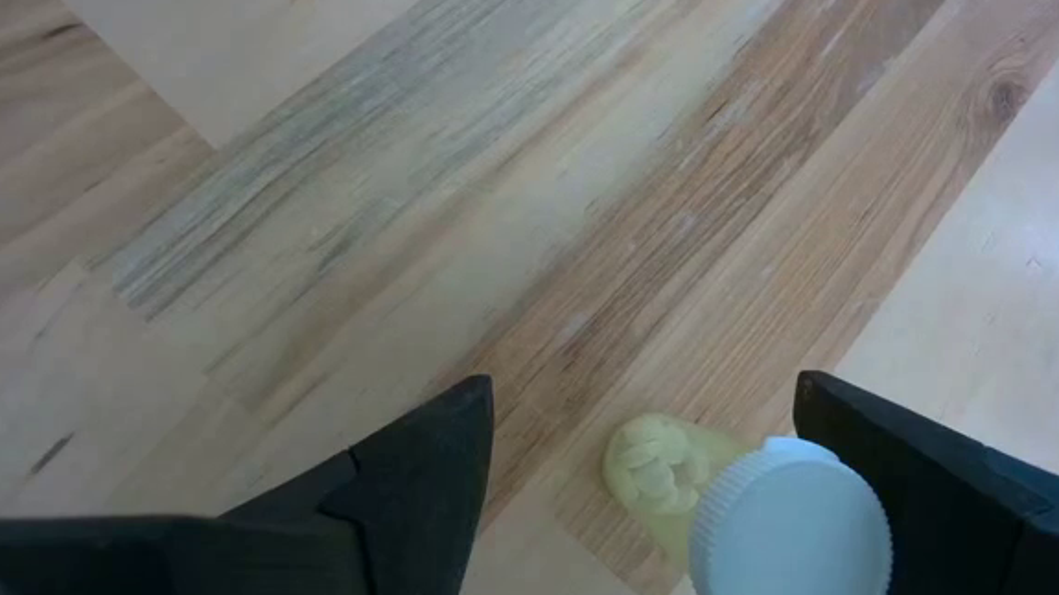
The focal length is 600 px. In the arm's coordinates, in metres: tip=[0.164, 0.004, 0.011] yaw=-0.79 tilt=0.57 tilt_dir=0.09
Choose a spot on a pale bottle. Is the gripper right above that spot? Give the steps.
Pale bottle: at (778, 531)
Going straight down, the gripper lands at: (595, 392)
Error right in the image ≈ -0.006 m, after correcting for the viewing angle (in raw pixels, the point is right of the landing spot)
Error up in the image ≈ -0.011 m
Image right, in the arm's axes = (cos(yaw), sin(yaw)) = (cos(-0.79), sin(-0.79)) = (0.704, -0.710)
Image up, in the arm's axes = (-sin(yaw), cos(yaw)) = (0.710, 0.704)
Move = error right × image right + error up × image up = -0.006 × (0.704, -0.710) + (-0.011) × (0.710, 0.704) = (-0.012, -0.003) m
Goal = tip + move = (0.164, 0.004) + (-0.012, -0.003) = (0.152, 0.001) m
Length of the move = √((-0.012)² + (-0.003)²) = 0.012 m
Lined up (within 0.02 m)? 0.012 < 0.02, so yes
